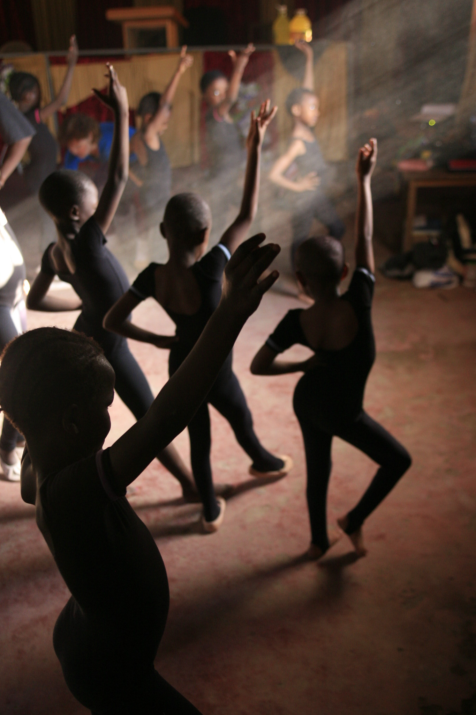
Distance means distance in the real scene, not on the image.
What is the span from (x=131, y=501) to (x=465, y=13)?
843 cm

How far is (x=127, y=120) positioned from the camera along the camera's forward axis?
70.7 inches

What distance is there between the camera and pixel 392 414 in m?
2.95

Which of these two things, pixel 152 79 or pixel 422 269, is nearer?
pixel 422 269

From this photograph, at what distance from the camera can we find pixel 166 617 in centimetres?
105

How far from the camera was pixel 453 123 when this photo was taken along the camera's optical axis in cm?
605

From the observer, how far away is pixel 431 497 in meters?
2.34

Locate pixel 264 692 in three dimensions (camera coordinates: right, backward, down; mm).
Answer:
(74, -1560, 916)

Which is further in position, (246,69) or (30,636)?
(246,69)

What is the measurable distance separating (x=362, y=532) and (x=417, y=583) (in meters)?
0.28

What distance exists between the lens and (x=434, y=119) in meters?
6.00

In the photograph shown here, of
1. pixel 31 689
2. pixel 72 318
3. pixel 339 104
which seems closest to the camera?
pixel 31 689

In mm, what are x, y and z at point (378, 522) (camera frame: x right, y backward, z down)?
(535, -2214, 630)

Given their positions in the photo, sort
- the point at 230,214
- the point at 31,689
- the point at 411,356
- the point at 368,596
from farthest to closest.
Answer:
the point at 230,214
the point at 411,356
the point at 368,596
the point at 31,689

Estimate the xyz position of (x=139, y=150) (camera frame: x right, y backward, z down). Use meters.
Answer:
(-0.81, -4.80, -1.69)

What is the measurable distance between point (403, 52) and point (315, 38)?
50.7 inches

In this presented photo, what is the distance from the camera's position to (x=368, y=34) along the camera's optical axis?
8692 millimetres

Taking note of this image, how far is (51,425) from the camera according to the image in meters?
0.91

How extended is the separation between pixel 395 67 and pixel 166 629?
8.86 metres

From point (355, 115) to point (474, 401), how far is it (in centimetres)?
656

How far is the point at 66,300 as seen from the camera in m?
2.30

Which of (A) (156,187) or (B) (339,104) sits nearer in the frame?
(A) (156,187)

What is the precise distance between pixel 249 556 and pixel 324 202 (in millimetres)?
3039
